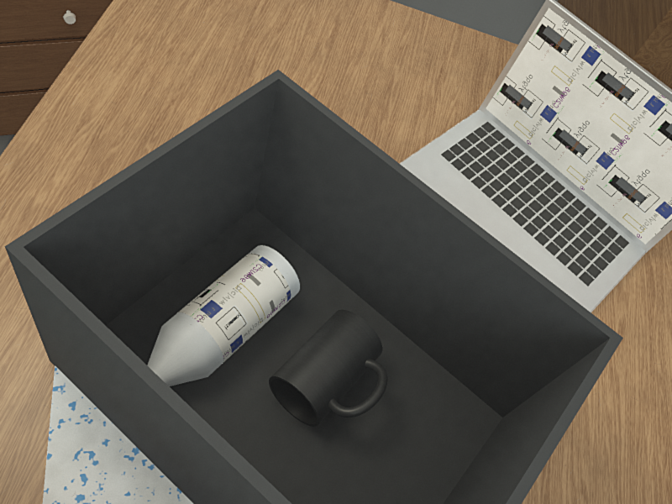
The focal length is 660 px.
Would you say the bottle at (223, 317) or the laptop at (564, 158) is farther from the camera?
the laptop
What margin of depth does the spot at pixel (510, 402) have over the spot at pixel (427, 217)? Round it.
9 cm
What's the z-distance of the spot at pixel (668, 71) from the camera? Round it.
126 cm
please estimate depth for the spot at pixel (217, 215)
Round it.
74 cm
What's the distance to the spot at pixel (391, 102) from the camera position? Round it.
97 cm
Work out how far the spot at pixel (521, 214) is from the camera's viewpoint. Round it.
89 cm
Looking at this photo, what's the depth of the spot at pixel (646, 163)? Round it.
85 cm
